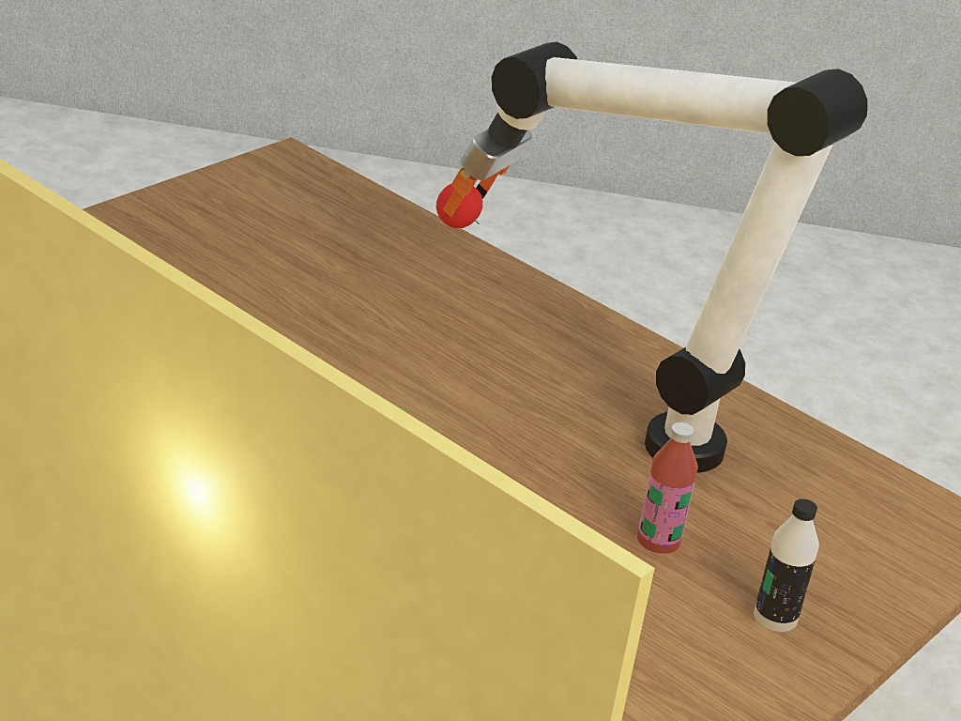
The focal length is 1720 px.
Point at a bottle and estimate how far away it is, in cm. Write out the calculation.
Pixel: (788, 570)
Edges: (768, 558), (811, 570)
Size in pixels = sqrt((811 - 768)**2 + (570 - 558)**2) = 45 px
Real size ~ 5.8 cm
Depth = focal length * real size / size in pixels = 1720 * 5.8 / 45 = 221.7 cm
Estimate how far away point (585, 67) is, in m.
2.468
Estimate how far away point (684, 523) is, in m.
2.403
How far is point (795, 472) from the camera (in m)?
2.614
